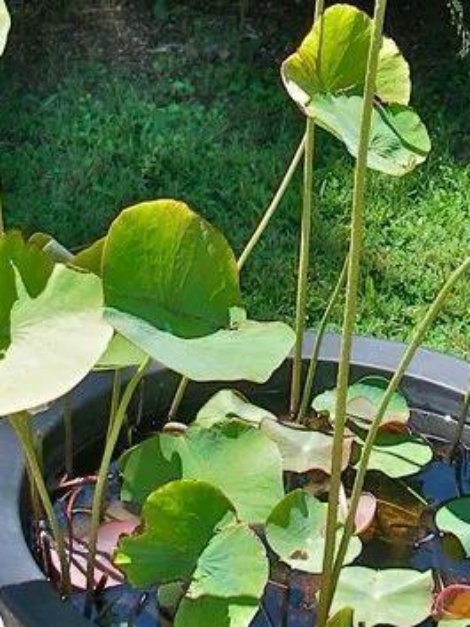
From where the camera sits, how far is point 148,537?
159cm

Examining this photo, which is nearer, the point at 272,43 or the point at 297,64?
the point at 297,64

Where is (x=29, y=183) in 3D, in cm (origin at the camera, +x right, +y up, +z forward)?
(-42, 26, 336)

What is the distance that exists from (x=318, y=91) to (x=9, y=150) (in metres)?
1.76

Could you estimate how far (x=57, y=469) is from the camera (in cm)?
191

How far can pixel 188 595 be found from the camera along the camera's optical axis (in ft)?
5.32

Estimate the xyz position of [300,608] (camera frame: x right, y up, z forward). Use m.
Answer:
(0.07, -0.31, 1.80)

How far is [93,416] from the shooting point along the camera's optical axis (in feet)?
6.25

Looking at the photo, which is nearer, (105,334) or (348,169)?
(105,334)

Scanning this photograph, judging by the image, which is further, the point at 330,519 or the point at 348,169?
the point at 348,169

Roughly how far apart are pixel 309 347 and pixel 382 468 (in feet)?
0.62

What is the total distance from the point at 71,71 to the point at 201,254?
87.8 inches

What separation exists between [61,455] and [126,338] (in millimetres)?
349

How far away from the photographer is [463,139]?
356 cm

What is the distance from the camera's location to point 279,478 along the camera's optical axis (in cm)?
169

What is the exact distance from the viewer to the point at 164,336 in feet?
4.98

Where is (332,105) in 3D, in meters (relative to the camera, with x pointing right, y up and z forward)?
(0.11, 0.23, 1.79)

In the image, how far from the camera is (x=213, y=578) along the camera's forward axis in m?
1.60

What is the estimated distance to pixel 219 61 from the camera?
379 centimetres

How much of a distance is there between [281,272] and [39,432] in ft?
4.50

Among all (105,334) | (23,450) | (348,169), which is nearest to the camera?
(105,334)

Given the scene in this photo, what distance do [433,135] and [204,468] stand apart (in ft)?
6.58

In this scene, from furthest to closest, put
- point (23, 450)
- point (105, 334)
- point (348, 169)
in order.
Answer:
point (348, 169) > point (23, 450) > point (105, 334)
